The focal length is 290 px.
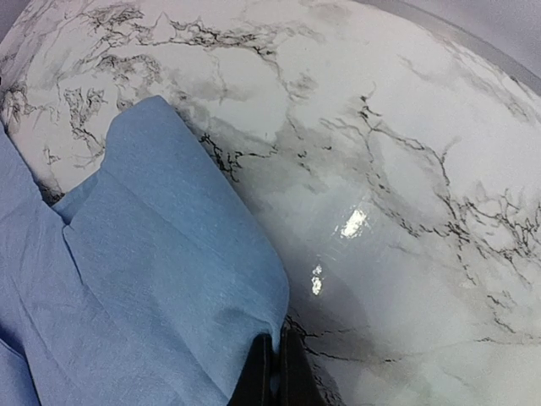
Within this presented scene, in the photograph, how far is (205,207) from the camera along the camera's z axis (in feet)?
0.45

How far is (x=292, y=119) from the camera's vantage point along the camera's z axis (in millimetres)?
153

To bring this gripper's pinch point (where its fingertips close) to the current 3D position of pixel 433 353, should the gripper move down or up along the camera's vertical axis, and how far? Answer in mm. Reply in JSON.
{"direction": "down", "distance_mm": 23}

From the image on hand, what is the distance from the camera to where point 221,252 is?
13.3 centimetres

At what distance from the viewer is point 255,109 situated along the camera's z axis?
0.16m

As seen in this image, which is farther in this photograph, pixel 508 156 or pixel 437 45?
pixel 437 45

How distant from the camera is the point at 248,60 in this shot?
16.8cm

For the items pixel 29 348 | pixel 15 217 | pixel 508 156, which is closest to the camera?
pixel 508 156

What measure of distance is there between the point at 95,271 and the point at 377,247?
162mm

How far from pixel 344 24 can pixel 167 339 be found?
8.40 inches

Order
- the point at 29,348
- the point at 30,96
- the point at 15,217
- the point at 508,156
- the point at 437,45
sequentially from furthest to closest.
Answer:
the point at 30,96 > the point at 15,217 > the point at 29,348 > the point at 437,45 > the point at 508,156

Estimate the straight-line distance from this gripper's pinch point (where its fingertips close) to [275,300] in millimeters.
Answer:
26

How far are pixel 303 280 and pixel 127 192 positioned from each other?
0.367ft

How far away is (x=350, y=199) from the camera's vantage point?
0.14 meters

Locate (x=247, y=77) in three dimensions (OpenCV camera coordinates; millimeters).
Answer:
(-10, -74, 165)

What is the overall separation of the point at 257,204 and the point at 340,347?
83 millimetres

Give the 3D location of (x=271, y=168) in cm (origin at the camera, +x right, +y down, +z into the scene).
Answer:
(0.4, -1.7, 15.1)

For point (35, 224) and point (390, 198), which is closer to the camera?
point (390, 198)

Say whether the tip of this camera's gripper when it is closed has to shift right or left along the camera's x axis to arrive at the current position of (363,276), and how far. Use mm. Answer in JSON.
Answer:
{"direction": "right", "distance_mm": 46}

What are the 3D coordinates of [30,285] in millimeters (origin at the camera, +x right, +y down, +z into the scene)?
(-183, 66, 171)

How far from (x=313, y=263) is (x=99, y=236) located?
128 mm

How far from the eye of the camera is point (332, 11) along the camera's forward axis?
16.1 cm

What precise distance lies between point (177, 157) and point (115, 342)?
0.12 m

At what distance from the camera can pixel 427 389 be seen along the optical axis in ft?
0.36

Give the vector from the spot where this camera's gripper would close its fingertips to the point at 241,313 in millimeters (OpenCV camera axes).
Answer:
(-11, -2, 30)

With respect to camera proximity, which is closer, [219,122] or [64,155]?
[219,122]

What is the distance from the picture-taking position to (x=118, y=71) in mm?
199
